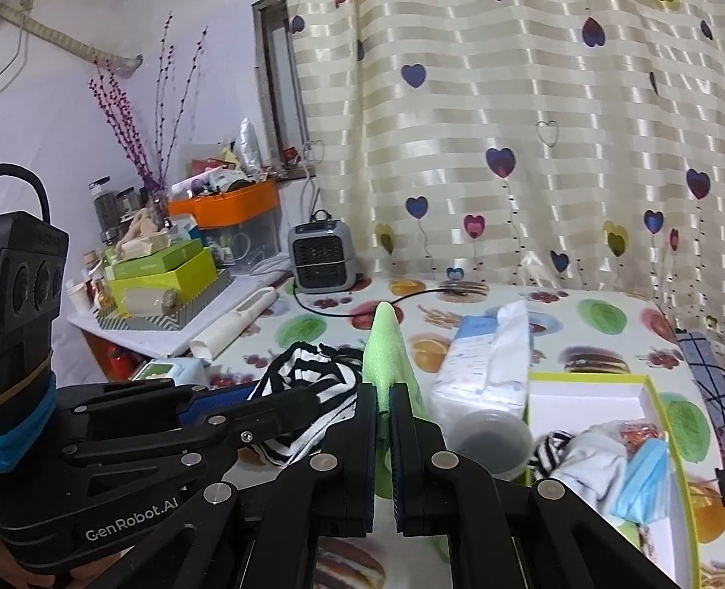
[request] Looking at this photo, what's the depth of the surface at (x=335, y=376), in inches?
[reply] I'd estimate 6.1 inches.
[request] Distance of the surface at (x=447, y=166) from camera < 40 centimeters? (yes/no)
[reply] No
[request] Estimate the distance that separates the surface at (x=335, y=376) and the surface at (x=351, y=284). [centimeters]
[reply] About 49.4 centimeters, straight-line.
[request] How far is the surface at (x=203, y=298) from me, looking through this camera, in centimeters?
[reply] Somewhere near 69.5 centimeters.
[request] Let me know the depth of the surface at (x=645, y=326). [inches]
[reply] The depth is 15.2 inches.
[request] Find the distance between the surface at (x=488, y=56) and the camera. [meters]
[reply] Depth: 0.507 meters.
